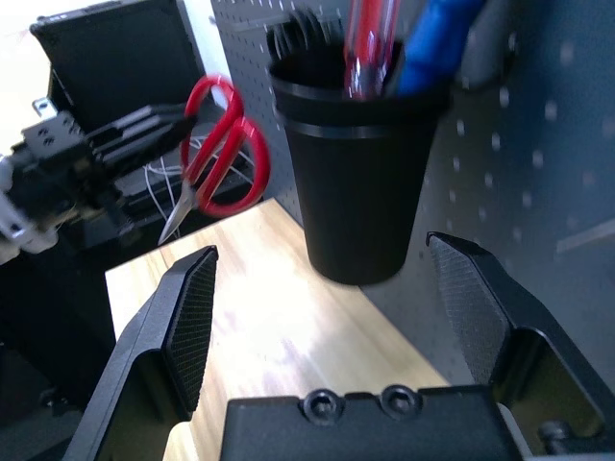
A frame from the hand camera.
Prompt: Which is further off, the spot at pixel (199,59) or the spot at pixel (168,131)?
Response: the spot at pixel (199,59)

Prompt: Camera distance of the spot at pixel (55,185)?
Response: 0.235m

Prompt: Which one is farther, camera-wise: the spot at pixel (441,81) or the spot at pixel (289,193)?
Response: the spot at pixel (289,193)

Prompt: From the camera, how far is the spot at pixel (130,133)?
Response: 0.260m

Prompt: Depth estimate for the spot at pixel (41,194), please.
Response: 0.234m

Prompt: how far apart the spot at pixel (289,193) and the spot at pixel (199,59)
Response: 0.905m

